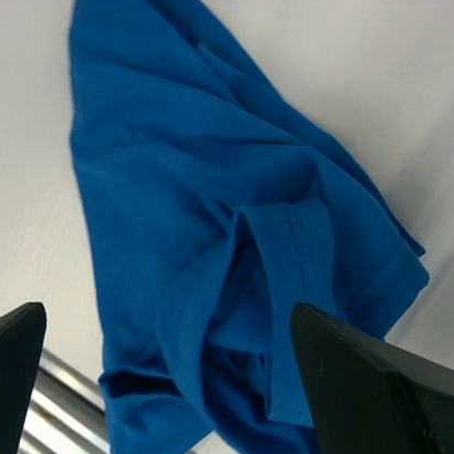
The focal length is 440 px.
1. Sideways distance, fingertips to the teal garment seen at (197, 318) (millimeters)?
right: 17 millimeters
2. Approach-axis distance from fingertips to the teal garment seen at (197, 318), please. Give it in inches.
approx. 2.1 inches
